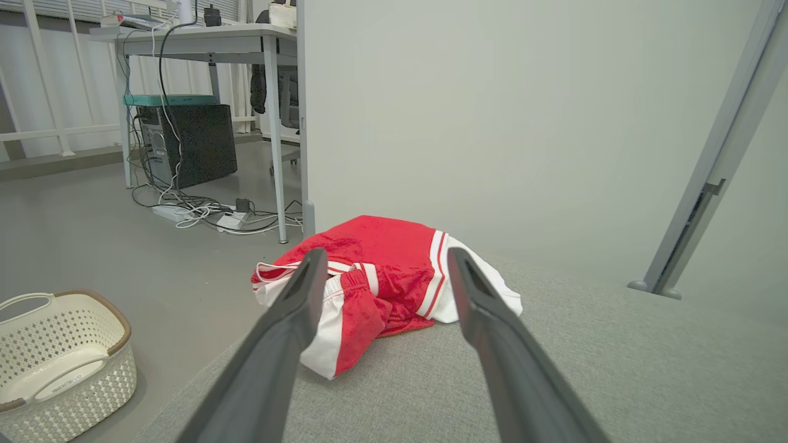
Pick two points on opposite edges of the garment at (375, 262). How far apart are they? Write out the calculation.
True span ≈ 13.9 cm
Endpoints: (360, 216), (400, 333)
Span in the image = √((400 - 360)² + (333 - 216)²) = 124 px
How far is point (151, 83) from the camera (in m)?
1.913
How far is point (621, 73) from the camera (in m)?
0.576
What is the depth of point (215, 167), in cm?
182.8
